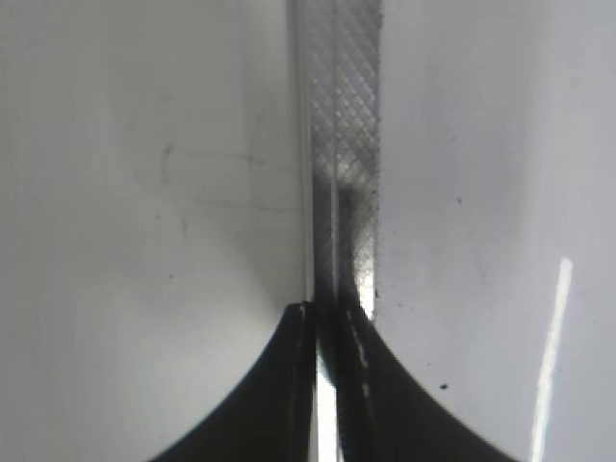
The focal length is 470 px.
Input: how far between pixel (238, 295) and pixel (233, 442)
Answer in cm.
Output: 5.4
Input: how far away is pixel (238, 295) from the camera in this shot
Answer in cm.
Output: 11.8
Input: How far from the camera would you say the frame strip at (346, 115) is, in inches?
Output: 4.0
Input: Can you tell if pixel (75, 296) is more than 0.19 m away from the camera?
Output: No.
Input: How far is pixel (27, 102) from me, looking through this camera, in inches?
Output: 3.9
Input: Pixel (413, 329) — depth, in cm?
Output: 12.4
